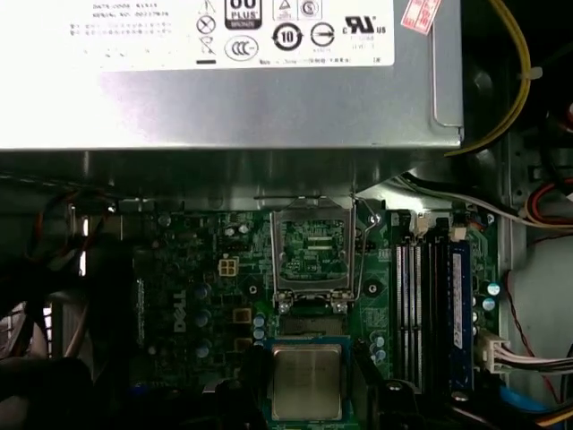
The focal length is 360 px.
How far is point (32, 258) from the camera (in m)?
0.148
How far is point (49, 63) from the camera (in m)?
0.083
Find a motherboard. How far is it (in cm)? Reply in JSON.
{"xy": [297, 282], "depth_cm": 22.3}
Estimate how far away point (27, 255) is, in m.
0.145
